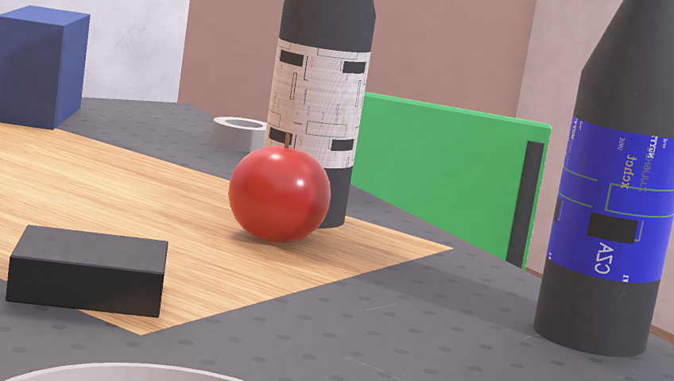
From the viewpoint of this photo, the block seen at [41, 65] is 39.0 inches away.
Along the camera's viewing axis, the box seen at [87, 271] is 23.3 inches out.
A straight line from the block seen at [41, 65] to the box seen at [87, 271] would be 17.1 inches long.
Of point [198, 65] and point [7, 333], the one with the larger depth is point [198, 65].
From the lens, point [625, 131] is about 24.6 inches away.
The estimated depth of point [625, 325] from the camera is 25.4 inches.
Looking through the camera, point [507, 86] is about 180.3 inches away.
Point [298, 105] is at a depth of 31.5 inches.
